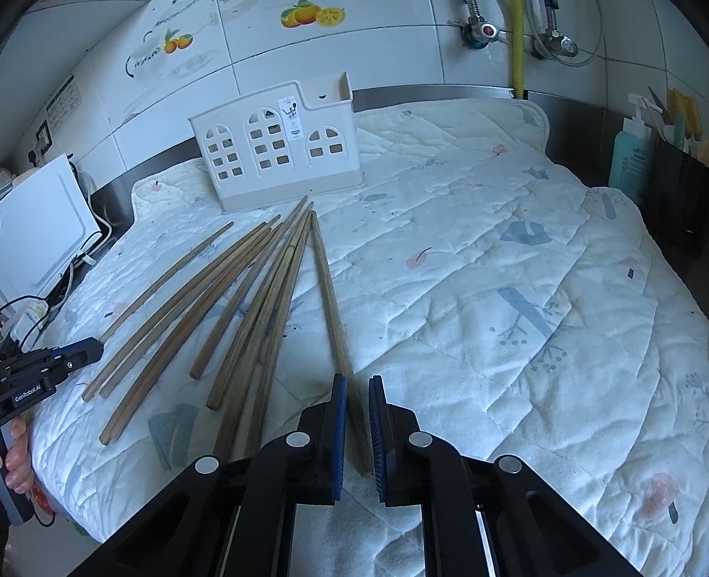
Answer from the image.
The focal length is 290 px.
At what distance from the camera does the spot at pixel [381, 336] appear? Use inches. It's about 6.1 in away.
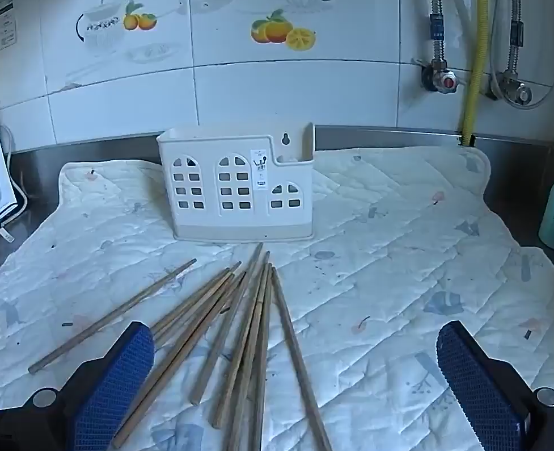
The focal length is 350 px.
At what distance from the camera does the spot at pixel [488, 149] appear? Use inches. It's about 19.7 in away.
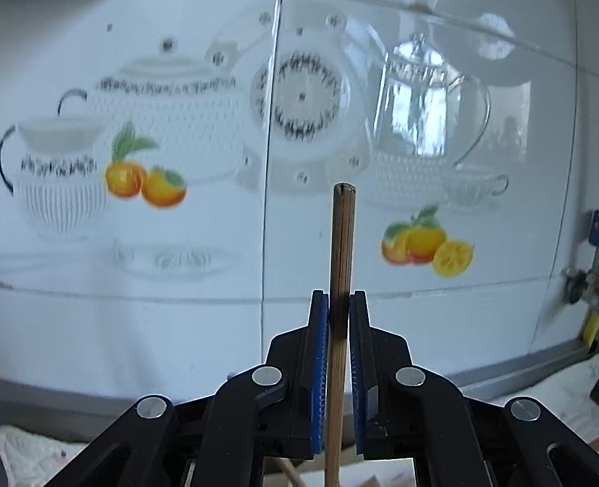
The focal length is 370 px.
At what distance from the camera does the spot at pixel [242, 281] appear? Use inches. It's about 11.8 in away.
